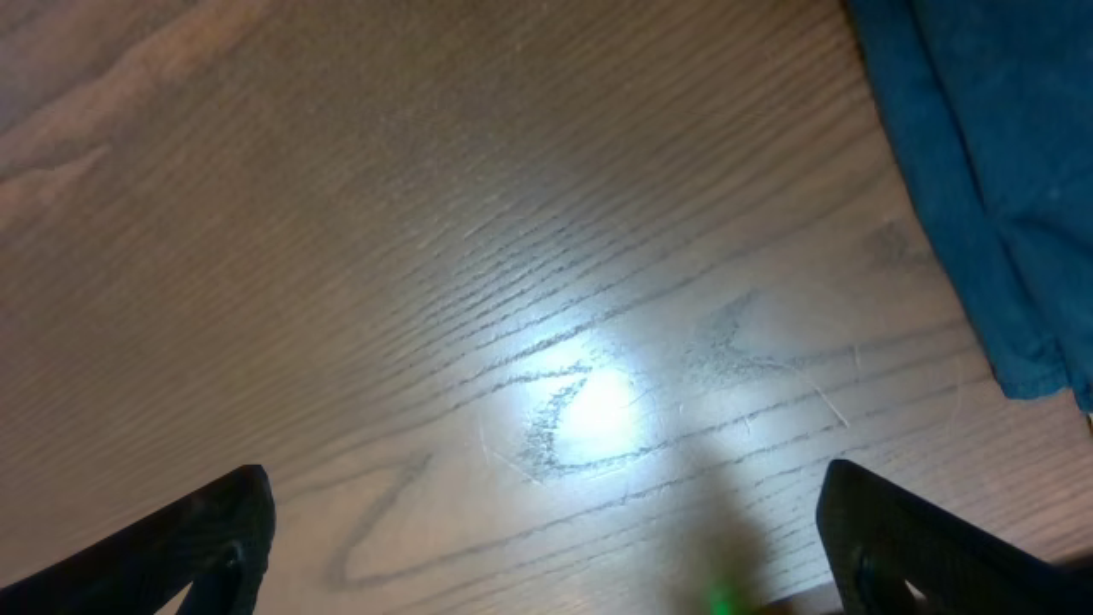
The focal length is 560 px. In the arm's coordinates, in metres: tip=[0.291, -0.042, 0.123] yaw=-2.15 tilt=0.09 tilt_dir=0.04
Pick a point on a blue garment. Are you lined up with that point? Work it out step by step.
Blue garment: at (989, 171)
Going straight down, the gripper lands at: (561, 274)
Gap right in the image ~ 0.141 m
Gap up in the image ~ 0.046 m
Image right, in the arm's axes = (cos(yaw), sin(yaw)) = (cos(-2.15), sin(-2.15)) = (-0.547, -0.837)
Image up, in the arm's axes = (-sin(yaw), cos(yaw)) = (0.837, -0.547)
Move = gap right * image right + gap up * image up = 0.141 * (-0.547, -0.837) + 0.046 * (0.837, -0.547) = (-0.039, -0.143) m
New position = tip + move = (0.291, -0.042) + (-0.039, -0.143) = (0.252, -0.185) m
Distance to move = sqrt((-0.039)**2 + (-0.143)**2) = 0.148 m
Lined up (within 0.02 m)? 0.148 >= 0.02, so no
